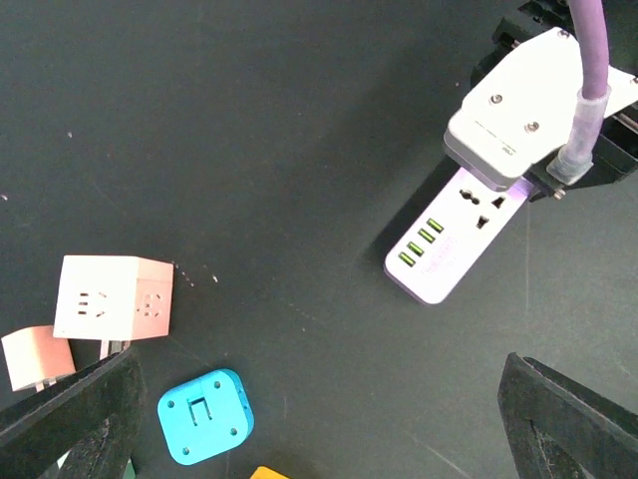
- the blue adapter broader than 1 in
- Yes.
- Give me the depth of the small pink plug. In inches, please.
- About 11.5 in.
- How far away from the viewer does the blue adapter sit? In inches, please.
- About 11.5 in.
